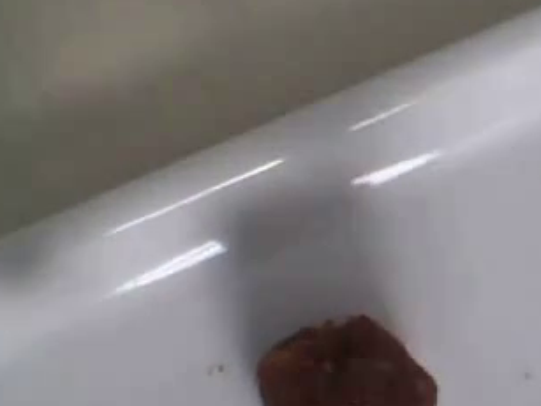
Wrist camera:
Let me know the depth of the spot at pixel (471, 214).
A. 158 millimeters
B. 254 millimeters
A
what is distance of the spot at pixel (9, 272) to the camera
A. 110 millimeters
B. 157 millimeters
B
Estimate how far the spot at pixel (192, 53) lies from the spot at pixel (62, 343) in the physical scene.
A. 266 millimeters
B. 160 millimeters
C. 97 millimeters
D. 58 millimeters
D
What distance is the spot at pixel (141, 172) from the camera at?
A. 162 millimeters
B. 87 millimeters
A
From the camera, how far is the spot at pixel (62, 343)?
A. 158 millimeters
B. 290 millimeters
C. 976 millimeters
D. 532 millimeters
A
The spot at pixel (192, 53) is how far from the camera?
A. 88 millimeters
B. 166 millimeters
B
